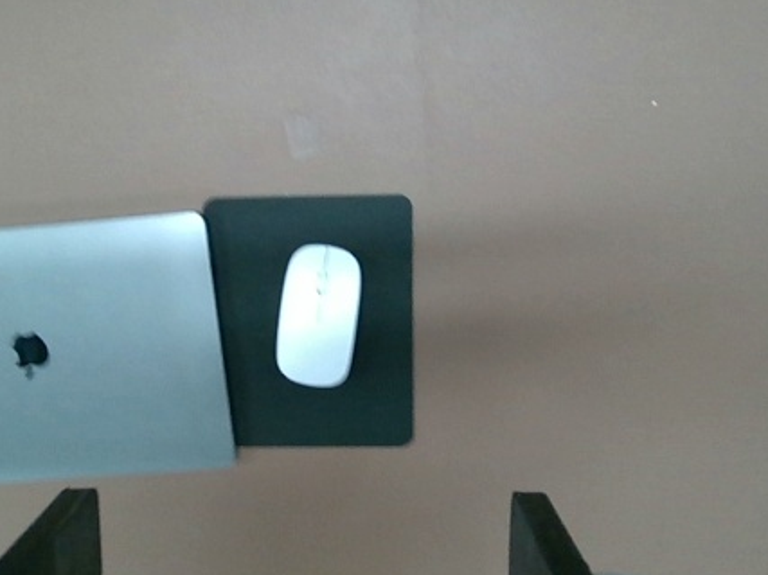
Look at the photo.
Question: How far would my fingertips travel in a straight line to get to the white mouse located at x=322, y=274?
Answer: Roughly 37.8 cm

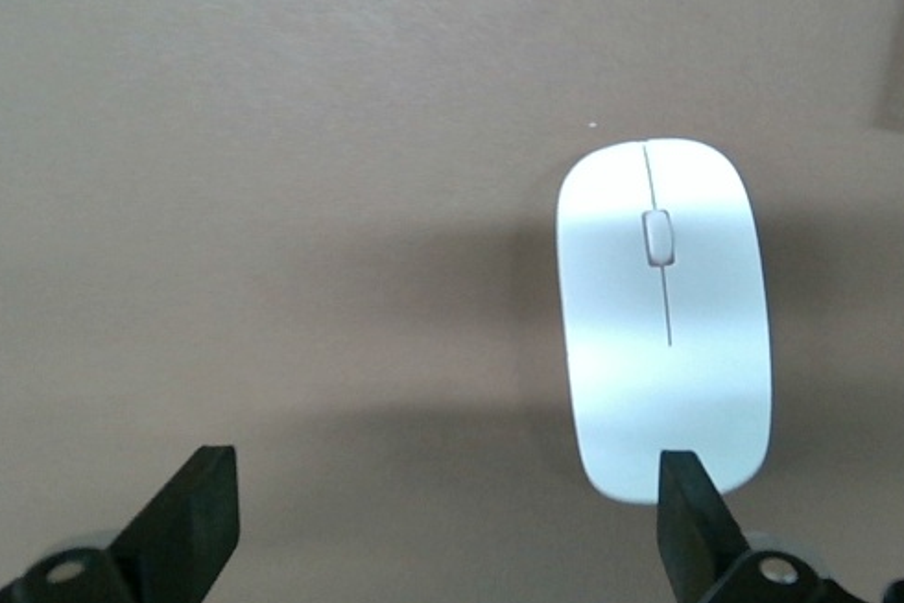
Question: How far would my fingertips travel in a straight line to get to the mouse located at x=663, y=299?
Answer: Roughly 7.6 cm

